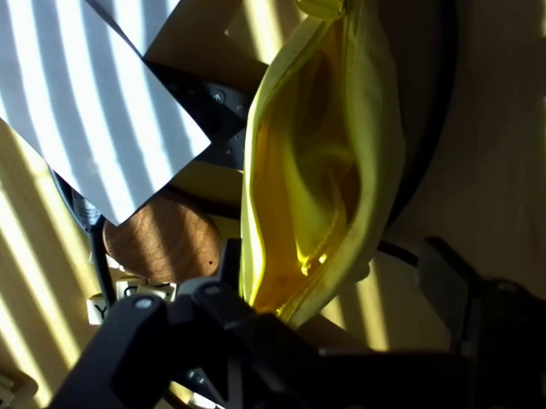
Out of the spot at column 72, row 268 and the spot at column 147, row 159, which one is the farther away?
the spot at column 72, row 268
Out of the spot at column 201, row 224 and the spot at column 465, row 249, which one is the farther away?
the spot at column 465, row 249
Is the camera more than 0.1 meters away from the spot at column 48, row 224? True or false?
true
The spot at column 206, row 58 — depth? Use m.
approximately 0.240 meters
How far back from the lens is the spot at column 3, row 253? Use m.
approximately 0.254 meters
Give the 3D distance separating the spot at column 465, row 249 and the spot at column 147, row 159. Use m.
approximately 0.227 meters
